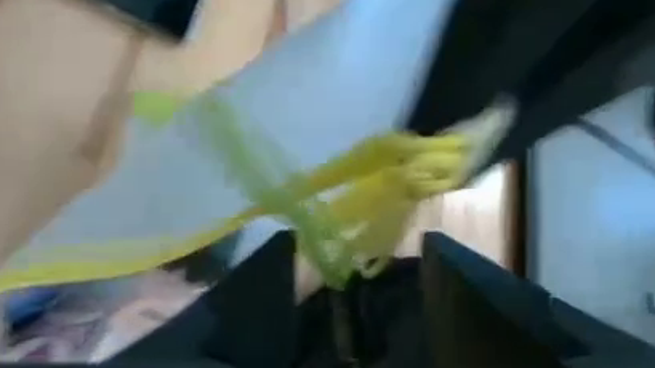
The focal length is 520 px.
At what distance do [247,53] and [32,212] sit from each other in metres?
0.212

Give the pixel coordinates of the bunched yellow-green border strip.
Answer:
(365,208)

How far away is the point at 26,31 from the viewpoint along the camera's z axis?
359 millimetres

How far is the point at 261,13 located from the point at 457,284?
42.8 centimetres

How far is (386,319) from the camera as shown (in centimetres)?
36.9

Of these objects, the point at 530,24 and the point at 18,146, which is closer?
the point at 530,24

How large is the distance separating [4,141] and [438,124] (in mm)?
333

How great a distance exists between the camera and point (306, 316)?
0.395 meters

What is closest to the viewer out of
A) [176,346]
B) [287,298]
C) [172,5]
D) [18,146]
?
[176,346]

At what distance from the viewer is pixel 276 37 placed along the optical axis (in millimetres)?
472

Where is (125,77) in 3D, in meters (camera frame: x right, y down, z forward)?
(-0.152, -0.080, 0.389)

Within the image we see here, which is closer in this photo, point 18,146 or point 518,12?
point 518,12

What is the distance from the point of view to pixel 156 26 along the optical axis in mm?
408

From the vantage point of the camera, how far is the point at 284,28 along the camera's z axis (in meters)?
0.479

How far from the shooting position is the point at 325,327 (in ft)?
1.240

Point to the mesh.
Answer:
(293, 122)

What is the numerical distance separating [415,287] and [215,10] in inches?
11.14

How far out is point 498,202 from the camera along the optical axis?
578 millimetres

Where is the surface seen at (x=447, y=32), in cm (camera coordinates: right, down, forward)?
(2.4, -3.0, 10.4)
